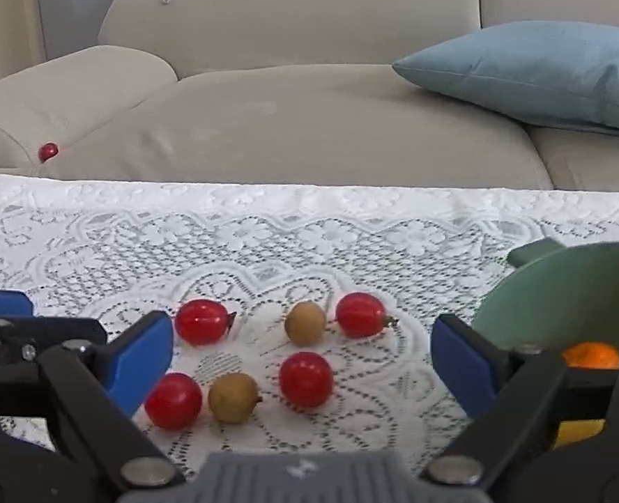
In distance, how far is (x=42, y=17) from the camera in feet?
8.218

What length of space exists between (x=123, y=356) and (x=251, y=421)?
177 mm

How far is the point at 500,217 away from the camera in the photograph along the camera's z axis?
454 millimetres

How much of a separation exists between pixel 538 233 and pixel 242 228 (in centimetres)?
26.4

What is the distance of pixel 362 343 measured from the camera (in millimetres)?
325

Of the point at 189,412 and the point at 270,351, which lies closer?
the point at 189,412

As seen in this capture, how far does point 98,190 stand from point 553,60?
2.002 feet

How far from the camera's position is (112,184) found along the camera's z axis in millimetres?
579

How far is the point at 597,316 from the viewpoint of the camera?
25.1 centimetres

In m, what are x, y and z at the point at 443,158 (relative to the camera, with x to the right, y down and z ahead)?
(0.159, -0.108, 0.599)

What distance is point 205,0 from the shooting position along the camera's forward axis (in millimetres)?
1178

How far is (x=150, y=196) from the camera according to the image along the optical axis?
21.43 inches

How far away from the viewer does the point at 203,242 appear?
451 mm

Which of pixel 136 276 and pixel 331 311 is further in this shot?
pixel 136 276

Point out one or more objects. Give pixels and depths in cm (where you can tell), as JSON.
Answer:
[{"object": "beige sofa", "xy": [311, 118], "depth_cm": 71.6}, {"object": "blue cushion", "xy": [555, 76], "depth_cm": 61.7}, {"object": "lace tablecloth", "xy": [380, 237]}]

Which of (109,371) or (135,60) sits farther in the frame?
(135,60)

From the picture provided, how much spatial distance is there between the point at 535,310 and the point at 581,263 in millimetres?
35

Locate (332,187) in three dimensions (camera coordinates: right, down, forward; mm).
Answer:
(23, -67, 539)
